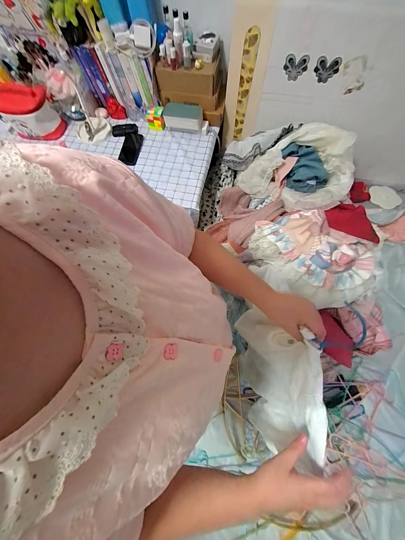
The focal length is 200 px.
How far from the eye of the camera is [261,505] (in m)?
0.28

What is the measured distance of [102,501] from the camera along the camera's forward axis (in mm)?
161

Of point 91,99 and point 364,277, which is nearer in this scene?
point 364,277

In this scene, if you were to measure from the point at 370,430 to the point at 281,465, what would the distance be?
0.65m

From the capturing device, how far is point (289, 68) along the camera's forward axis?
2.345 feet

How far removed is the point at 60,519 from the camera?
5.55 inches

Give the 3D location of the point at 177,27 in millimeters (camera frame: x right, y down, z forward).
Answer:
(-85, -828, 685)

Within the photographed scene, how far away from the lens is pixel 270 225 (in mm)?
715

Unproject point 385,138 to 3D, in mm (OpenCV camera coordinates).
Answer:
(777, -559, 852)

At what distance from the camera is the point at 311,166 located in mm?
739

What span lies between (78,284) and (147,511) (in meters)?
0.36

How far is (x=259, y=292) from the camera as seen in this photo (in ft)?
1.20

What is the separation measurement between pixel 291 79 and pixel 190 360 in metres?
1.01

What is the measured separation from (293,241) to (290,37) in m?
0.79

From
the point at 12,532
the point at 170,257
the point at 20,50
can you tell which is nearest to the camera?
the point at 12,532

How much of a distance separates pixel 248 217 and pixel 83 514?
2.684 feet

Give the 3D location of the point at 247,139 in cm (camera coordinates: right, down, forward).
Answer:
(17.9, -51.2, 79.1)

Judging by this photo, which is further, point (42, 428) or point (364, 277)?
point (364, 277)

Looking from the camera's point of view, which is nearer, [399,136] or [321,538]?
[321,538]

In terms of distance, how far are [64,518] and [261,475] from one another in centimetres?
27.6

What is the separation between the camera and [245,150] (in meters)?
0.77

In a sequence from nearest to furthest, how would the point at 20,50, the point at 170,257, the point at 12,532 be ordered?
the point at 12,532 < the point at 170,257 < the point at 20,50

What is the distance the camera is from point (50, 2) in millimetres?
592
